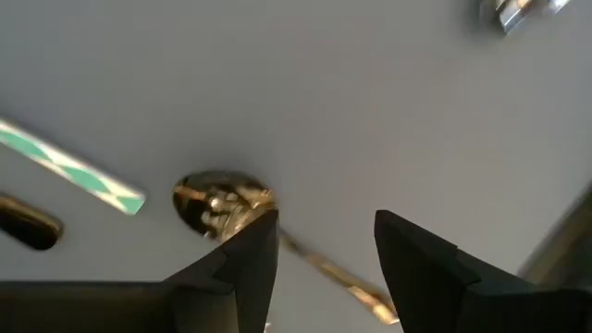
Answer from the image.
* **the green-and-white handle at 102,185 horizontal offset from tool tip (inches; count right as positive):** -4.2
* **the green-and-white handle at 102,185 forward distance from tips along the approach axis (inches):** 1.5
